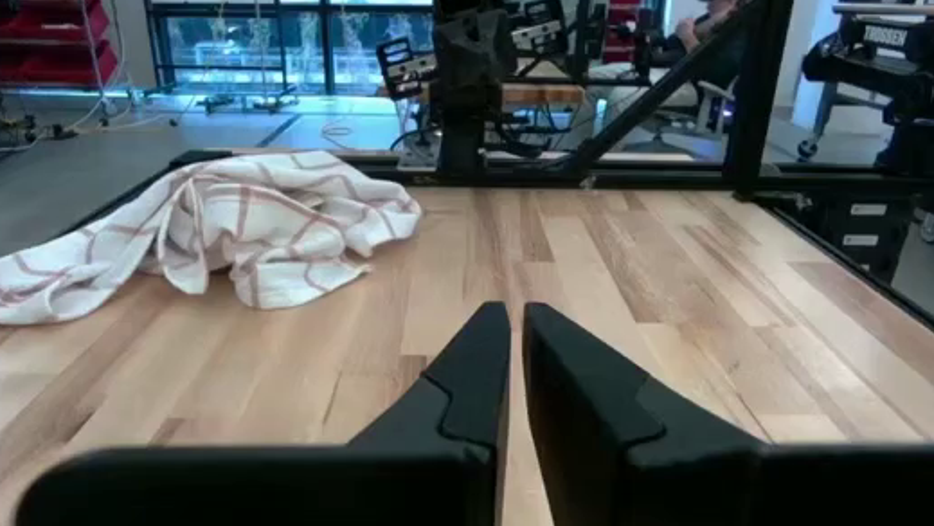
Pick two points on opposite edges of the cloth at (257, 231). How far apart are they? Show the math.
Physical size ≈ 34.4 cm
Endpoints: (38, 246), (416, 221)
Size in the image = √((416 - 38)² + (246 - 221)²) = 379 px
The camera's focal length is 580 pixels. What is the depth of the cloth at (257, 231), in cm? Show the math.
Distance = focal length · physical size / size in the image = 580 · 34.4 / 379 = 52.6 cm
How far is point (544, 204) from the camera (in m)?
0.73
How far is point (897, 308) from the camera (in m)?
0.49
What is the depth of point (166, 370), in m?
0.40
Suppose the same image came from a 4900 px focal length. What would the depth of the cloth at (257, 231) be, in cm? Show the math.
Distance = focal length · physical size / size in the image = 4900 · 34.4 / 379 = 444.7 cm
